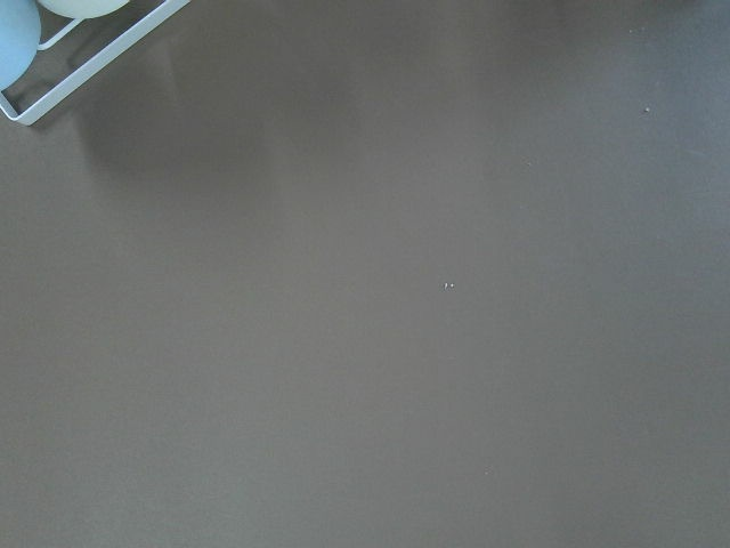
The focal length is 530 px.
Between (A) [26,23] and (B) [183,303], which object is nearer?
(A) [26,23]

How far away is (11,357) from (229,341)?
14.7 cm

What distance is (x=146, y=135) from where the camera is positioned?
13.73 inches

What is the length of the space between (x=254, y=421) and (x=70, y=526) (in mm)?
147

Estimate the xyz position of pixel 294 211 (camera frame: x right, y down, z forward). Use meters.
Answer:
(-0.047, -0.043, 0.352)

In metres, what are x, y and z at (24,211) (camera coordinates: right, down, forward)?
(-0.226, -0.043, 0.350)

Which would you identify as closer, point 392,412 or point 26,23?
point 26,23

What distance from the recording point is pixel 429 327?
0.356m

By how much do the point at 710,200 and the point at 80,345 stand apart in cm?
43.1

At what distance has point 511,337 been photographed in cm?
35.6

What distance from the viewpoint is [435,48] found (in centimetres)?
34.7

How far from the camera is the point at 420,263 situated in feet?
1.160

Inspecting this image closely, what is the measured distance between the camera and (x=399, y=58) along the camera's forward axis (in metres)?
0.347

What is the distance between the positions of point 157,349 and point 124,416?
0.166 feet

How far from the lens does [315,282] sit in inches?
13.93

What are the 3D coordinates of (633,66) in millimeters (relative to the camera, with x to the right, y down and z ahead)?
(176, -138, 348)

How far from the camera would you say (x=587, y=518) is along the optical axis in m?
0.363

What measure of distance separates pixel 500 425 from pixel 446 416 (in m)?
0.037

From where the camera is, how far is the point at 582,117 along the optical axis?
350 mm

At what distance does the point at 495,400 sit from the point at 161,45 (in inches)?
12.70
